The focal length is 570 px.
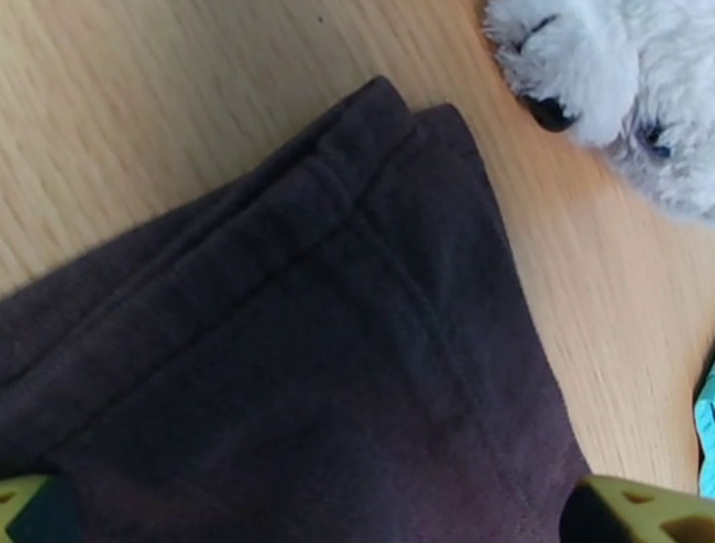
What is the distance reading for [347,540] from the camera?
118mm

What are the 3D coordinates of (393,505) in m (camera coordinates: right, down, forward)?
(0.009, 0.056, 0.127)

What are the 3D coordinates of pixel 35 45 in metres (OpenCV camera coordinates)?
(-0.059, -0.041, 0.085)

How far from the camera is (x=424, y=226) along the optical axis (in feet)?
0.424

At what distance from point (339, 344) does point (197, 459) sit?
0.124 ft

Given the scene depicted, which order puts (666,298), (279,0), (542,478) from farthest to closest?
1. (666,298)
2. (542,478)
3. (279,0)

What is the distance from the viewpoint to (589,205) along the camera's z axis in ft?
0.560

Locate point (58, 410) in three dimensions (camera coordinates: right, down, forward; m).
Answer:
(-0.053, 0.026, 0.090)

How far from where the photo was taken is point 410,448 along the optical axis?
0.130 m

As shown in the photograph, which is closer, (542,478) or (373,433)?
(373,433)

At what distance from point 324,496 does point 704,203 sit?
0.119m

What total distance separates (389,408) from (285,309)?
0.035 meters

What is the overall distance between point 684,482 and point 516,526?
15.4 centimetres

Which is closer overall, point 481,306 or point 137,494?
point 137,494

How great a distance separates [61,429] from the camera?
0.090m

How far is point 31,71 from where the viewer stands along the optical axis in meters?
0.086

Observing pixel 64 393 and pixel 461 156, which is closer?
pixel 64 393

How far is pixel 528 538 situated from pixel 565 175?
0.113 metres

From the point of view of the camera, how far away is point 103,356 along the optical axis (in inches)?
3.69

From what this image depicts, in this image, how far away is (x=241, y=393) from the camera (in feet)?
0.355

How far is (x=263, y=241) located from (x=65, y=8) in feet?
0.199

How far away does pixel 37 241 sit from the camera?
8.9cm

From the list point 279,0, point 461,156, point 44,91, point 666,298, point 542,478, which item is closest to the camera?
point 44,91
